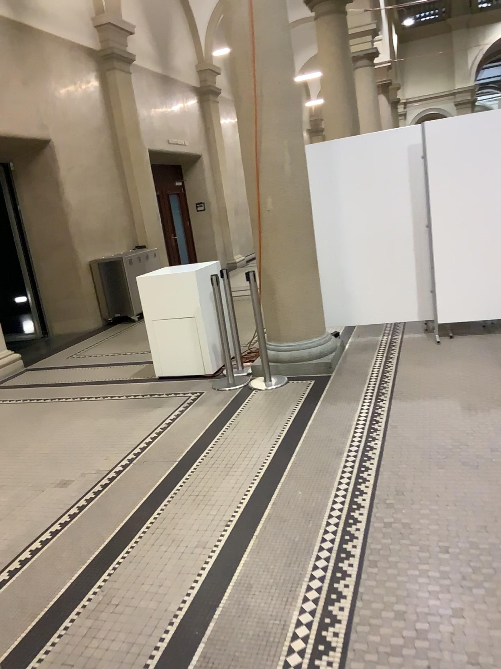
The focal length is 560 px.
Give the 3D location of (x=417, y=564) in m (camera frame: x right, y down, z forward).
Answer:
(0.67, 0.95, 2.22)

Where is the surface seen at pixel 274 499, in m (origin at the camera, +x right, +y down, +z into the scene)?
(0.13, 0.88, 2.86)

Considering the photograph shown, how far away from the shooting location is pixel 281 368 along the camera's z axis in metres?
4.90

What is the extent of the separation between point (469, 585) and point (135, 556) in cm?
142

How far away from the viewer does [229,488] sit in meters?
3.02

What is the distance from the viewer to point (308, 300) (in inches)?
187

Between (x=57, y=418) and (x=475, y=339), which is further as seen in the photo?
(x=475, y=339)

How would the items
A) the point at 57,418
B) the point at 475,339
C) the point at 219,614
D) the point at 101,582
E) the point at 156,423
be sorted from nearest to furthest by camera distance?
the point at 219,614
the point at 101,582
the point at 156,423
the point at 57,418
the point at 475,339

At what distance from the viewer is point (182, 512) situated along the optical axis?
9.40ft

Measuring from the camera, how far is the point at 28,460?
3826 millimetres

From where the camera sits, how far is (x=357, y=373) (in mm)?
4590

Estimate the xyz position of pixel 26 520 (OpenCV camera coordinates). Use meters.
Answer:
(-1.21, 1.04, 3.01)

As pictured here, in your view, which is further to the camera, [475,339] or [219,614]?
[475,339]

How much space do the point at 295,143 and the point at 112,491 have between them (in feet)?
9.90

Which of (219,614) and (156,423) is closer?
(219,614)

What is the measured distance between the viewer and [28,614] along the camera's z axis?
2.25 m

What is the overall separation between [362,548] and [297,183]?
10.0 feet

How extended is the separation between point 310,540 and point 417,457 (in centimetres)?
92

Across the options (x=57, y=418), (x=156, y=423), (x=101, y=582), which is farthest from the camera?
(x=57, y=418)

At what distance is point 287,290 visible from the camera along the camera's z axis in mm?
4691

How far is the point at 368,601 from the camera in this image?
81.3 inches

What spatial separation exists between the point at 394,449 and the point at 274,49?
10.3 ft

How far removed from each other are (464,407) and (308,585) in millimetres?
1901
